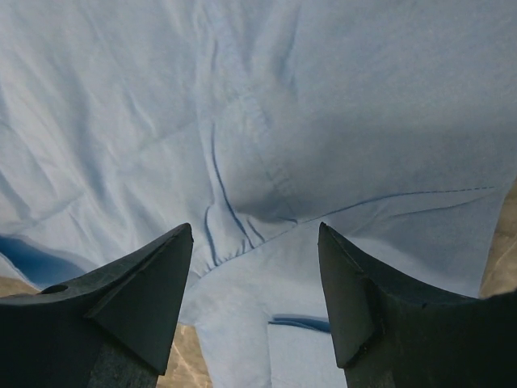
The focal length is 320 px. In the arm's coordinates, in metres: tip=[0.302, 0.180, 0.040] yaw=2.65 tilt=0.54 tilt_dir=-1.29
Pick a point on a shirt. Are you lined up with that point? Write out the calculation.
Shirt: at (323, 105)
Spot straight below the gripper: (274, 205)
Offset right in the image: about 0.022 m
Offset up in the image: about 0.055 m
Image right, in the arm's axes = (cos(yaw), sin(yaw)) = (cos(2.65), sin(2.65)) = (-0.882, 0.472)
Image up, in the arm's axes = (-sin(yaw), cos(yaw)) = (-0.472, -0.882)
Move = offset right * image right + offset up * image up = 0.022 * (-0.882, 0.472) + 0.055 * (-0.472, -0.882) = (-0.045, -0.038) m
Goal = tip + move = (0.302, 0.180) + (-0.045, -0.038) = (0.257, 0.142) m
Distance to move = sqrt((-0.045)^2 + (-0.038)^2) = 0.059 m
Lined up (within 0.02 m)? 0.059 >= 0.02, so no
